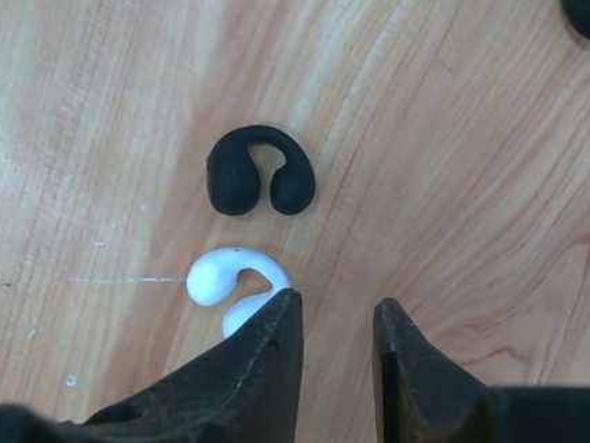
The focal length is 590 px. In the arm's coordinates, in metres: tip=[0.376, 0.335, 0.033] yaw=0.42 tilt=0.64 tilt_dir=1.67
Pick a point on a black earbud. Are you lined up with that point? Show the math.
Black earbud: at (233, 172)
Going straight down, the gripper lands at: (324, 287)
Error right in the image ≈ -0.023 m
Error up in the image ≈ 0.035 m
Image right, in the arm's axes = (cos(yaw), sin(yaw)) = (cos(0.42), sin(0.42)) = (0.913, 0.408)
Image up, in the arm's axes = (-sin(yaw), cos(yaw)) = (-0.408, 0.913)
Move = error right × image right + error up × image up = -0.023 × (0.913, 0.408) + 0.035 × (-0.408, 0.913) = (-0.035, 0.023) m
New position = tip + move = (0.376, 0.335) + (-0.035, 0.023) = (0.341, 0.358) m
Length of the move = √((-0.035)² + 0.023²) = 0.042 m
Lined up (within 0.02 m)? 0.042 ≥ 0.02, so no
